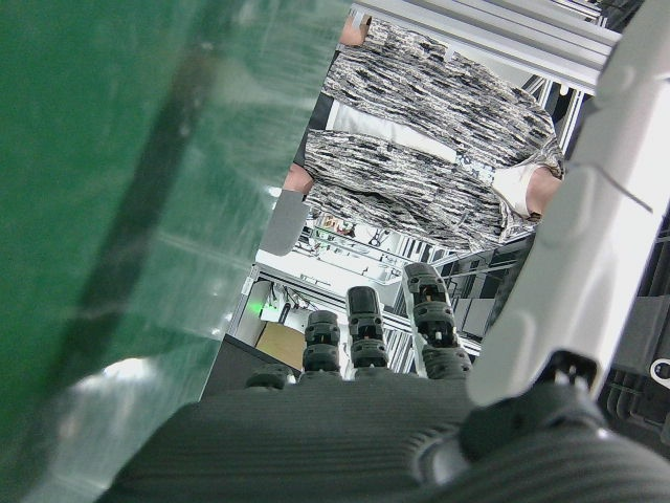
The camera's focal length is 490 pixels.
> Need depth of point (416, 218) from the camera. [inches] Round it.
53 in
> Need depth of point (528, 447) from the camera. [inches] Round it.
3 in
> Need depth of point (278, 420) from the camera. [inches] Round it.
4 in
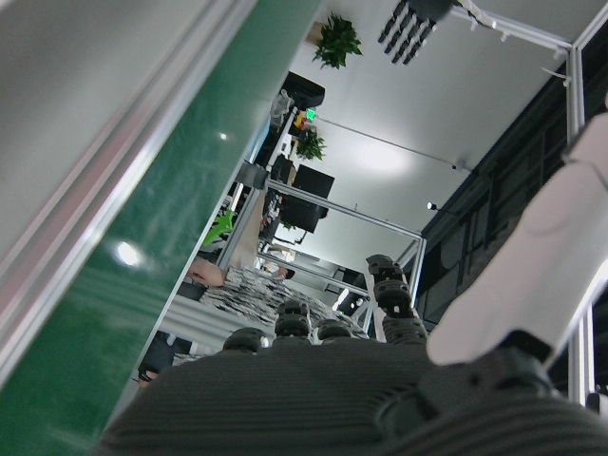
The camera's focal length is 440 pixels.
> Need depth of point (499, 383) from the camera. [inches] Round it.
3 in
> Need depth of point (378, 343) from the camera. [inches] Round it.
4 in
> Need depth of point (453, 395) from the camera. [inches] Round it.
3 in
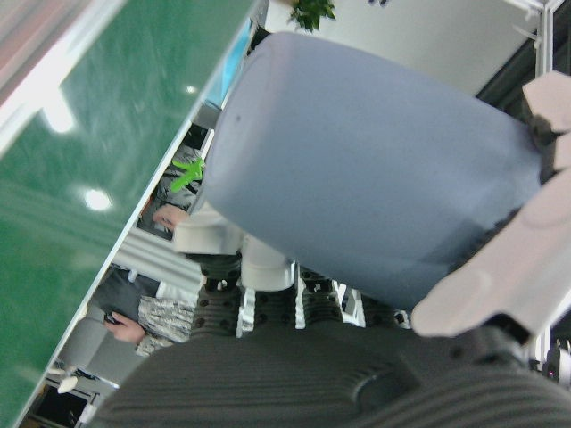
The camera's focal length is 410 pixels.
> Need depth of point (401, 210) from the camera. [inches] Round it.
4 in
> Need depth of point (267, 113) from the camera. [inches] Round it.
4 in
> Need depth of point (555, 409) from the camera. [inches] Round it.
3 in
